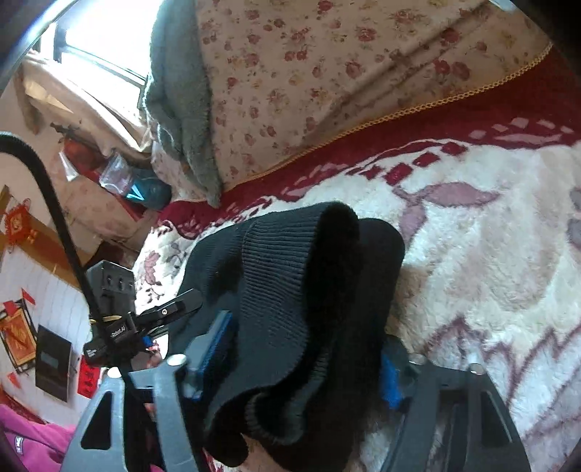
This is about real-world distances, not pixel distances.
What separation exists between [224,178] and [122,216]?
1.199 meters

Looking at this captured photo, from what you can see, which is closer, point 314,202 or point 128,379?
point 128,379

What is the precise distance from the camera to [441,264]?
9.8 centimetres

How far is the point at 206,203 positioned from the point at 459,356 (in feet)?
2.263

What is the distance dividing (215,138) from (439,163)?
50.3 centimetres

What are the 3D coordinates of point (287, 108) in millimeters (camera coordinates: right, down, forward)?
(-3, -243, 312)

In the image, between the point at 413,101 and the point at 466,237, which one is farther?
the point at 413,101

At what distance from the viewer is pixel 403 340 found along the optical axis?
0.093 metres

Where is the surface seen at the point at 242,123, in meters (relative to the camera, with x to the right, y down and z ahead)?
(-0.096, -0.269, 0.396)

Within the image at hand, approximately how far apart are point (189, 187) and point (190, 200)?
0.160 feet

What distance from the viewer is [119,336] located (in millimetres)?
148

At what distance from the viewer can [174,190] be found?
2.775ft

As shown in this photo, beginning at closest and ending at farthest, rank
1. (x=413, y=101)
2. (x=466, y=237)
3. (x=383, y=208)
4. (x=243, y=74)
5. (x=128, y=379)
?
(x=128, y=379), (x=466, y=237), (x=383, y=208), (x=413, y=101), (x=243, y=74)

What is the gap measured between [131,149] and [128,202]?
0.941 feet

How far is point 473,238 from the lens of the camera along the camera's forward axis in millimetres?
90

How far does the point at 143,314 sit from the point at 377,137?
310 mm

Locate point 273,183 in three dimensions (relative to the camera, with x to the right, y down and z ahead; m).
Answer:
(-0.029, -0.127, 0.384)

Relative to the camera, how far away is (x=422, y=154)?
0.155 meters

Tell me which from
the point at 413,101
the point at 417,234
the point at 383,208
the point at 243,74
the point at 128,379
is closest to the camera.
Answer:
the point at 128,379

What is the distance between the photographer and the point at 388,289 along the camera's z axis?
94mm

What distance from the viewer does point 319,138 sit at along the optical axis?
0.317 m

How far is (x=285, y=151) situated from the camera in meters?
0.373
